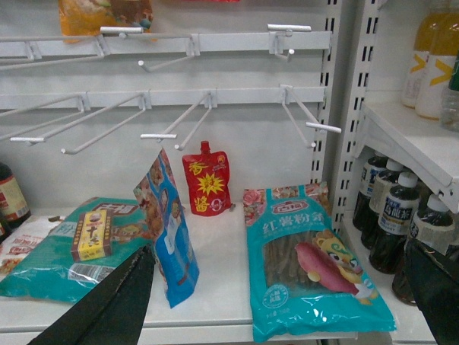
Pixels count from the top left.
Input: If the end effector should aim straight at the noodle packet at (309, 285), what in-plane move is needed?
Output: Right by 8.6 centimetres, then down by 29.1 centimetres
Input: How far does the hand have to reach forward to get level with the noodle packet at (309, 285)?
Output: 25.3 centimetres
